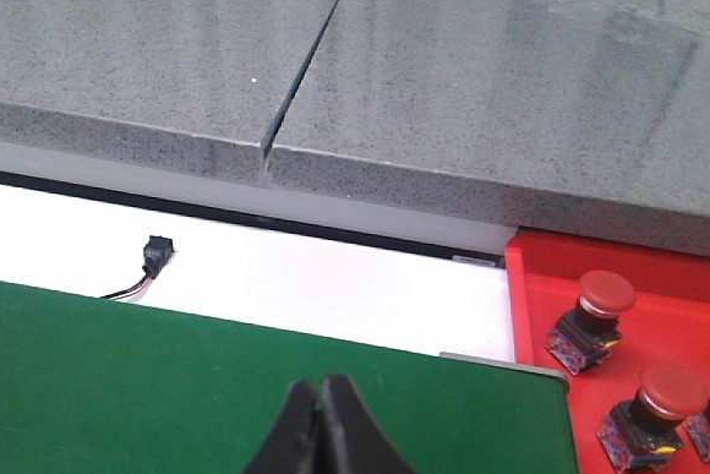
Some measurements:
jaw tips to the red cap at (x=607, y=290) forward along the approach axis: 28.4 centimeters
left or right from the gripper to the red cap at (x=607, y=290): right
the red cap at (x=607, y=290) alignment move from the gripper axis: right 19.5 centimeters and down 9.3 centimeters
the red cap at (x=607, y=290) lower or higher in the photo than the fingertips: higher
